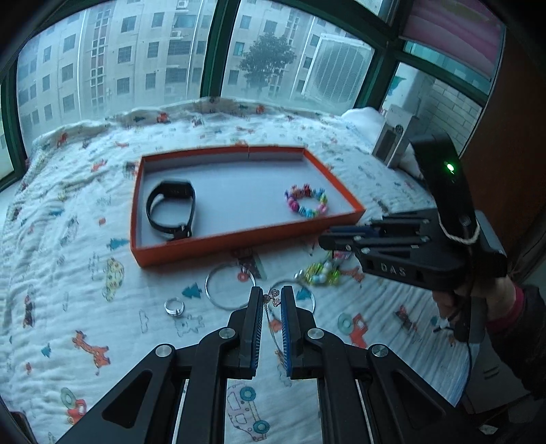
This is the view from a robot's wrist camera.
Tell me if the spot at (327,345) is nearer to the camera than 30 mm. No.
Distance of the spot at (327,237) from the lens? Approx. 210 mm.
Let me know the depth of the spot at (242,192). Approx. 291 mm.
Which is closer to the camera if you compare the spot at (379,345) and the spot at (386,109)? The spot at (379,345).
